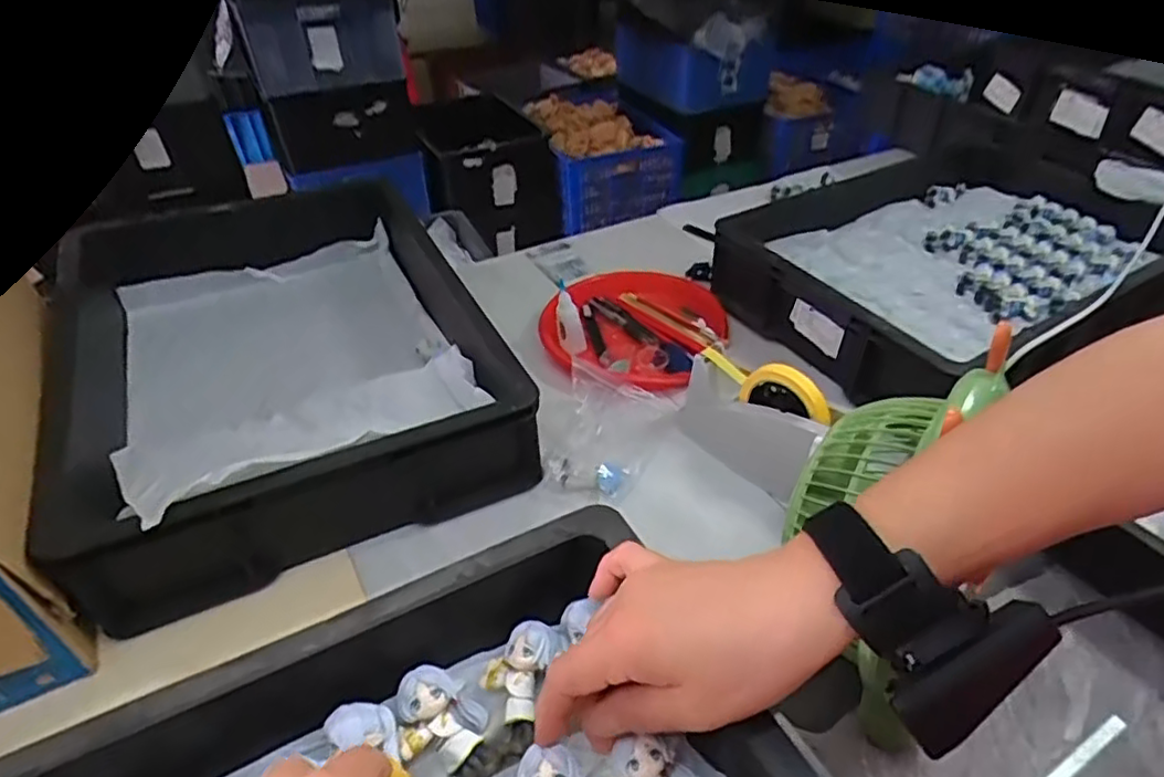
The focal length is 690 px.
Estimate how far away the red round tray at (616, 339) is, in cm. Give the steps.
Edges: (548, 301), (727, 340)
Physical span: about 24.3 cm
Span in the image = sqrt((727 - 548)^2 + (340 - 301)^2) = 183 px
Distance from the camera = focal length * physical span / span in the image = 690 * 24.3 / 183 = 91.6 cm
